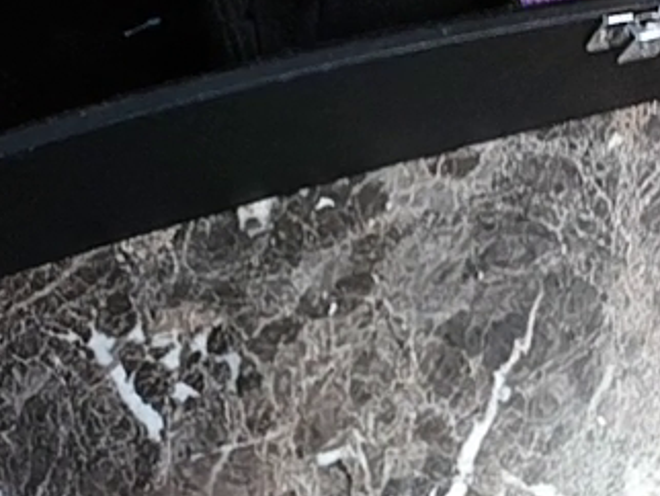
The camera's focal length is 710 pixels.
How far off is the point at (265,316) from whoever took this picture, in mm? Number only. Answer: 217
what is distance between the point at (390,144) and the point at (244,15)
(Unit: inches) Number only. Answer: 2.4
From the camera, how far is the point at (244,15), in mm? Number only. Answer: 211
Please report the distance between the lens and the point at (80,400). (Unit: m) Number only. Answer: 0.203
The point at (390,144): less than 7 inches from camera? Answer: no
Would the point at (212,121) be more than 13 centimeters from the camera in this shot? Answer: yes
